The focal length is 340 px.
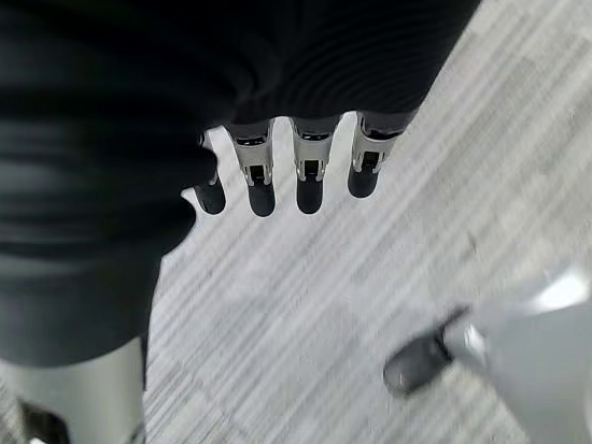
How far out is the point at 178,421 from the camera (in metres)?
0.558

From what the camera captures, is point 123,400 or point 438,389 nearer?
point 123,400

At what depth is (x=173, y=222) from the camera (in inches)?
3.08

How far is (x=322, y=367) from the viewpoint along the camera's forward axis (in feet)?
1.861

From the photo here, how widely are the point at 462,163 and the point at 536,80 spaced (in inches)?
8.42

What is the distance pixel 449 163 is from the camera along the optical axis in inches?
24.51

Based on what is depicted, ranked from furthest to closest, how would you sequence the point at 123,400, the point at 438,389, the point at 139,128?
the point at 438,389
the point at 123,400
the point at 139,128

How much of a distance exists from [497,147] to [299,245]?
38.8cm

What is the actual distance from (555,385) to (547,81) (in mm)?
627

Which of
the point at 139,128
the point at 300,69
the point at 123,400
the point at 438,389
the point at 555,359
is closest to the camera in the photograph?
the point at 139,128

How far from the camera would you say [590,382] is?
0.655 feet

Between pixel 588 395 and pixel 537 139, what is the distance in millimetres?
555

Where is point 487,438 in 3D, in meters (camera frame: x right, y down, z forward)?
(0.307, 0.349, 0.541)

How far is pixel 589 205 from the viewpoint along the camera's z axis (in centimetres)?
61.5

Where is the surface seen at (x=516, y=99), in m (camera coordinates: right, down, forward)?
(0.394, -0.219, 0.646)

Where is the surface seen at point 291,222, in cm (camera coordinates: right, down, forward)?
(-1.0, 0.1, 61.0)

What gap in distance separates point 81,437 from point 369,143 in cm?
15.5

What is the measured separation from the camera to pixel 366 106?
0.349 ft

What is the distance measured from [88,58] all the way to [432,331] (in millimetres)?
603

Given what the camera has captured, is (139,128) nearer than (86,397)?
Yes

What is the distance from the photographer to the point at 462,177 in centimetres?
61.7

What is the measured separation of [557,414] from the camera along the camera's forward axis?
218 mm

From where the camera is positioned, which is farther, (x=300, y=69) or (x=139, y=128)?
(x=300, y=69)
